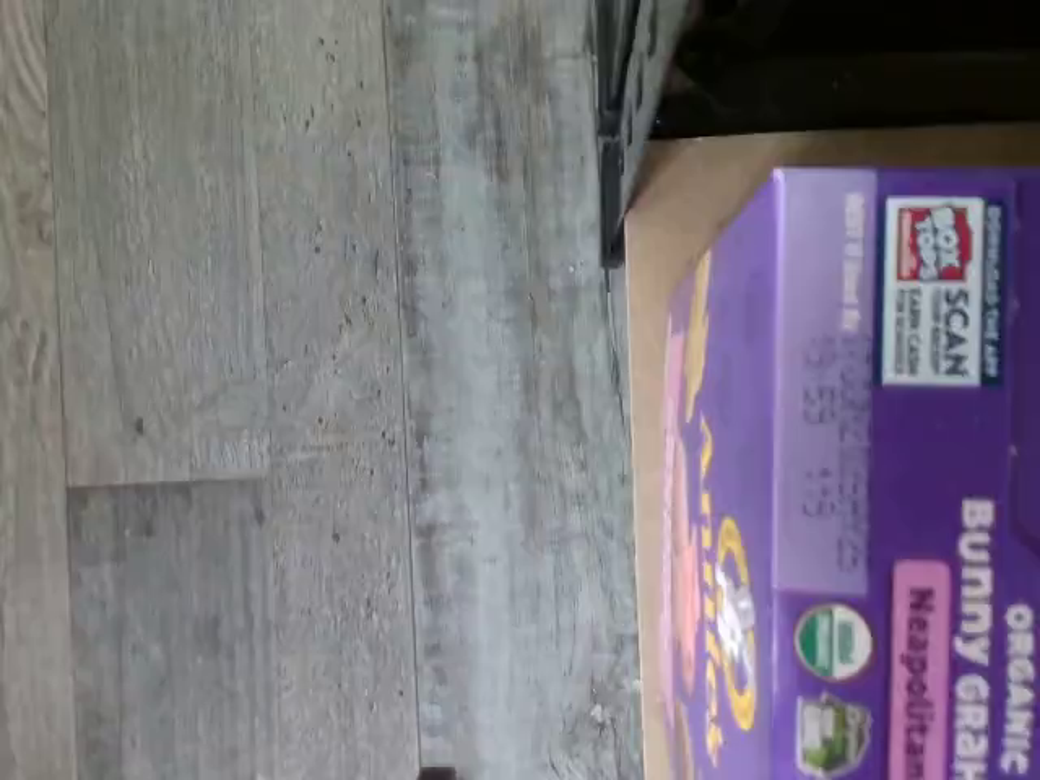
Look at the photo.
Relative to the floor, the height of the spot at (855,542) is 27.4 cm.
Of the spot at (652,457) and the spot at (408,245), the spot at (652,457) is higher.
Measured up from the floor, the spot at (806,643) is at 27.3 cm.
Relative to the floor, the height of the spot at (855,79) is 13.2 cm.
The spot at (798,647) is 27.3 cm above the floor.
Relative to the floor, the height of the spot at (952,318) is 27.5 cm.
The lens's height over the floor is 40.6 cm.
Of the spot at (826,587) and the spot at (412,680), the spot at (412,680) is lower.
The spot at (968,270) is 27.5 cm above the floor.
